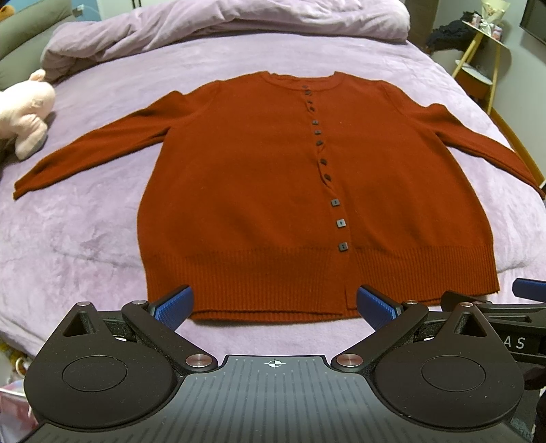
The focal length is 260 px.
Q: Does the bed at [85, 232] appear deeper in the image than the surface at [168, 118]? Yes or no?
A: no
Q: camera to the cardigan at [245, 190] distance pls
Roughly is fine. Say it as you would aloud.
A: thirty centimetres
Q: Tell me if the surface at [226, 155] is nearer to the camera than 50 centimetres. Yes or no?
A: yes
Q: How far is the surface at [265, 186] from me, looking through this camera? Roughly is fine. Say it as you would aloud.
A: thirty-one centimetres
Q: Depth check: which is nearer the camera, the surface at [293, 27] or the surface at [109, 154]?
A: the surface at [109, 154]
